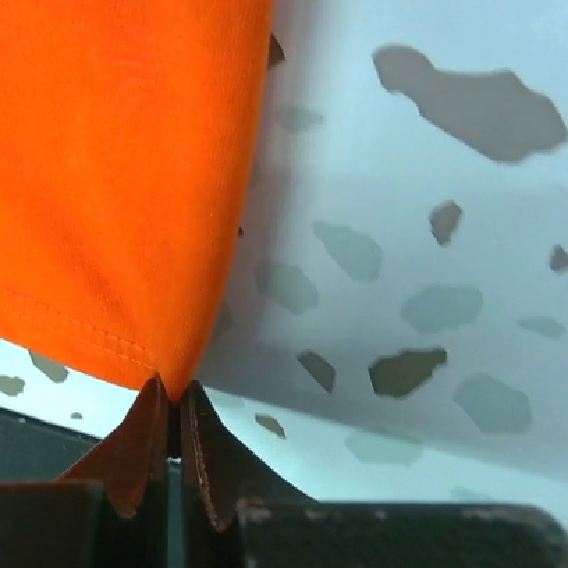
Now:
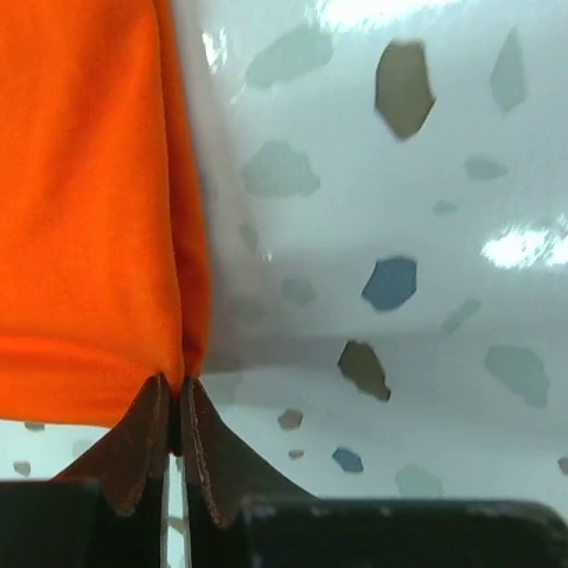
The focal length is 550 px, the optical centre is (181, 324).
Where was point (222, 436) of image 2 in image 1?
on the gripper
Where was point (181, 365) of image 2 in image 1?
moved
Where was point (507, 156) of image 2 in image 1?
out of view
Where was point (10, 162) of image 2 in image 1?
out of view
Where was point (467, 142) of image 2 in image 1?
out of view
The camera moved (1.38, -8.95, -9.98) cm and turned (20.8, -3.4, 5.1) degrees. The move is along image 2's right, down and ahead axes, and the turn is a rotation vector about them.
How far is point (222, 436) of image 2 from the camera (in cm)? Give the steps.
In image 1: it moves with the camera, so can't triangulate
Depth by eye ≈ 10.0 cm
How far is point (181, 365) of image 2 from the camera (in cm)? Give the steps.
In image 1: it moved, so can't triangulate
Depth by eye ≈ 15.5 cm
